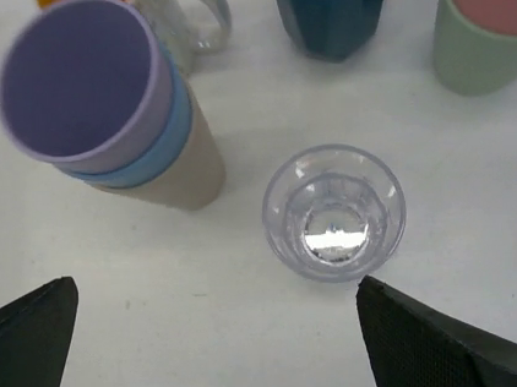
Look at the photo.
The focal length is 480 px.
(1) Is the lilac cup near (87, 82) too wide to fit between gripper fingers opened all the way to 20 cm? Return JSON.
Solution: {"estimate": false}
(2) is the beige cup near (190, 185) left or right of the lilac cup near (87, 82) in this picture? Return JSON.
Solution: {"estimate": "right"}
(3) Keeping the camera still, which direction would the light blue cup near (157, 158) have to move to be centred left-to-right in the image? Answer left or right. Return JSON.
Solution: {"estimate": "right"}
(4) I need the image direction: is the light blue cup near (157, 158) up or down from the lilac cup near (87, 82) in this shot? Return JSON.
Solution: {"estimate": "down"}
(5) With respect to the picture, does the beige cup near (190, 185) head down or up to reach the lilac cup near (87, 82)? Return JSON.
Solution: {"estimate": "up"}
